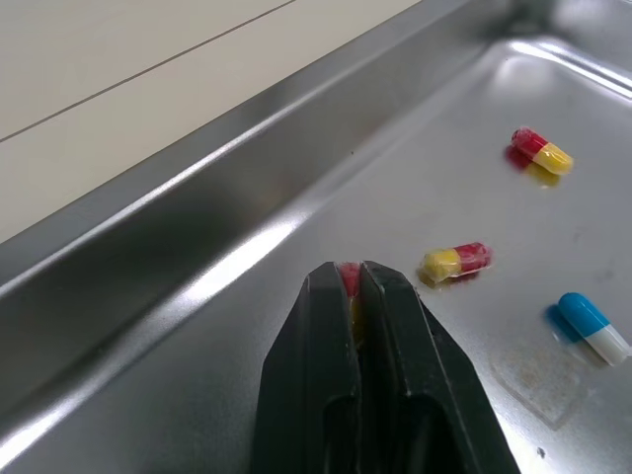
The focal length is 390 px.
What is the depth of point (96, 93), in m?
0.137
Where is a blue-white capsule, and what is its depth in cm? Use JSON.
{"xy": [589, 321], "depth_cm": 9.6}
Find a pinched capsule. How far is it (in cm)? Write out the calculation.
Location: (534, 145)
Opposite edges: (514, 133), (570, 170)
Apparent size = √((570 − 514)² + (170 − 133)²) = 67 px
Actual size ≈ 2.2 cm
Depth = focal length × actual size / apparent size = 390 × 2.2 / 67 = 12.8 cm
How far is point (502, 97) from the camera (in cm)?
15.4
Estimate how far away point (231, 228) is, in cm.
10.4
